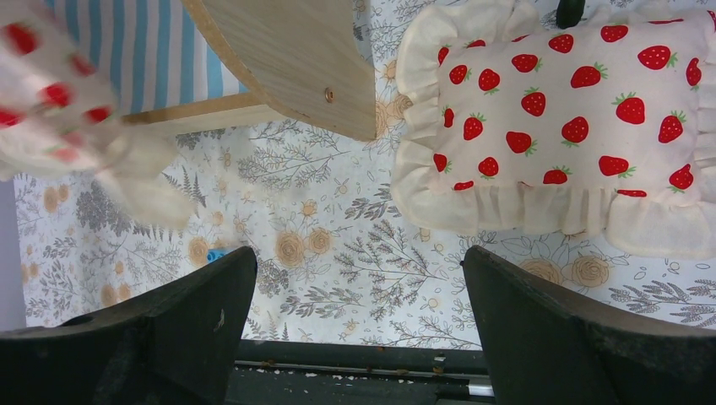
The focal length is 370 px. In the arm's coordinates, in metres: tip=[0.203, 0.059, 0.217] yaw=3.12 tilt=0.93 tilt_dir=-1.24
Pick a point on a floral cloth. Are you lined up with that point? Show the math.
Floral cloth: at (287, 183)
Where the gripper would land if it went straight down: (452, 221)
Error right in the picture: about -0.193 m
Error up in the picture: about 0.039 m
Picture right, in the arm's axes = (cos(yaw), sin(yaw)) = (cos(3.12), sin(3.12)) = (-1.000, 0.022)
Picture up, in the arm's axes = (-sin(yaw), cos(yaw)) = (-0.022, -1.000)
Move = error right * picture right + error up * picture up = -0.193 * (-1.000, 0.022) + 0.039 * (-0.022, -1.000) = (0.192, -0.043) m
Goal = tip + move = (0.203, 0.059) + (0.192, -0.043) = (0.395, 0.016) m
Length of the move = sqrt(0.192^2 + (-0.043)^2) = 0.197 m
Lined up (within 0.02 m)? 0.197 >= 0.02, so no
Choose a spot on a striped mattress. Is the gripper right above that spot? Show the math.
Striped mattress: at (138, 37)
Where the gripper would land if it went straight down: (452, 221)
Error right in the picture: about -0.330 m
Error up in the picture: about 0.201 m
Picture right, in the arm's axes = (cos(yaw), sin(yaw)) = (cos(3.12), sin(3.12)) = (-1.000, 0.022)
Picture up, in the arm's axes = (-sin(yaw), cos(yaw)) = (-0.022, -1.000)
Move = error right * picture right + error up * picture up = -0.330 * (-1.000, 0.022) + 0.201 * (-0.022, -1.000) = (0.326, -0.208) m
Goal = tip + move = (0.203, 0.059) + (0.326, -0.208) = (0.529, -0.149) m
Length of the move = sqrt(0.326^2 + (-0.208)^2) = 0.387 m
Lined up (within 0.02 m)? 0.387 >= 0.02, so no
